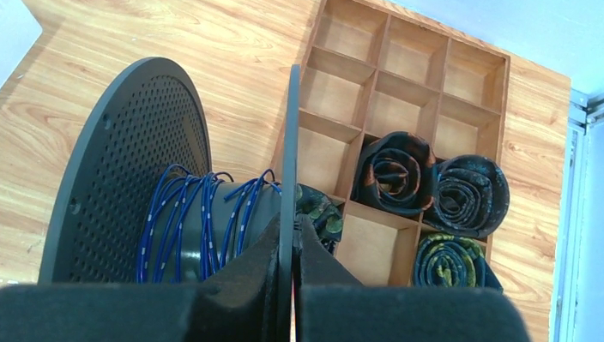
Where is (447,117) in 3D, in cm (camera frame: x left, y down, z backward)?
(-19.5, -7.2, -49.0)

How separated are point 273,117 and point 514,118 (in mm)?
342

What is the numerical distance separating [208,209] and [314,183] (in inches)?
10.89

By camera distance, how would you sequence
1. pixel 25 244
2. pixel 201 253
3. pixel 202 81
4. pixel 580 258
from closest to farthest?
pixel 201 253 → pixel 25 244 → pixel 202 81 → pixel 580 258

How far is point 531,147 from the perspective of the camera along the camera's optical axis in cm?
50.7

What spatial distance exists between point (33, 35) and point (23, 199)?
0.186 meters

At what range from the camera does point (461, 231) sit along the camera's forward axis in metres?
0.377

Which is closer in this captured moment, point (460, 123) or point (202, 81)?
point (202, 81)

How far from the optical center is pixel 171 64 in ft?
0.570

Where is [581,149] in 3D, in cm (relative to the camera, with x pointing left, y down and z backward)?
(-42.6, -3.3, -55.1)

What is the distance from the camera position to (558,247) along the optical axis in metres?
0.491

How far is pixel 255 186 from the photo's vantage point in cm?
17.1

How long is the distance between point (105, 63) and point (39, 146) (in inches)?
4.60

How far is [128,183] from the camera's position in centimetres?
13.9

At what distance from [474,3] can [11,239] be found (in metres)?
0.611

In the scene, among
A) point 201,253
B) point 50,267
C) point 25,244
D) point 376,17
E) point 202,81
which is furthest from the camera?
point 376,17

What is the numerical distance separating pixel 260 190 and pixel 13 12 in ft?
1.262

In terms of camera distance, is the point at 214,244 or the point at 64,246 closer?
the point at 64,246

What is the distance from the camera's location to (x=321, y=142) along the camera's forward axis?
44.8cm

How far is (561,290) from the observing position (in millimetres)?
481

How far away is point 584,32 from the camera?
47.9 cm

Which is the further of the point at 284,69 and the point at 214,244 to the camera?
the point at 284,69

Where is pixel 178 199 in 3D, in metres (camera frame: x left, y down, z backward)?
(0.054, 0.012, -0.163)
